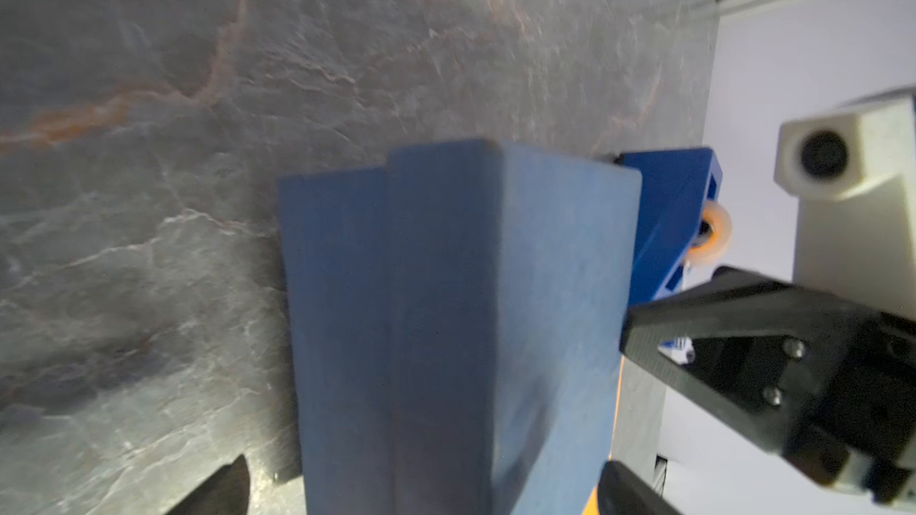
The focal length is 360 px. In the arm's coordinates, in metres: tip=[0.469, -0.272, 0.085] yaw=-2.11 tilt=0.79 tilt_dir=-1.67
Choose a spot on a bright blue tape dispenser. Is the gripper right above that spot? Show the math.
Bright blue tape dispenser: at (670, 217)
Spot straight below the gripper: (411, 489)
Gap right in the picture ~ 0.279 m
Gap up in the picture ~ 0.068 m
Picture right, in the arm's axes = (cos(yaw), sin(yaw)) = (cos(-2.11), sin(-2.11)) = (-0.513, -0.858)
Picture up, in the arm's axes = (-sin(yaw), cos(yaw)) = (0.858, -0.513)
Move = gap right * picture right + gap up * picture up = 0.279 * (-0.513, -0.858) + 0.068 * (0.858, -0.513) = (-0.085, -0.274) m
New position = tip + move = (0.469, -0.272) + (-0.085, -0.274) = (0.384, -0.546) m
Length of the move = sqrt((-0.085)**2 + (-0.274)**2) = 0.287 m
Lined up (within 0.02 m)? 0.287 >= 0.02, so no
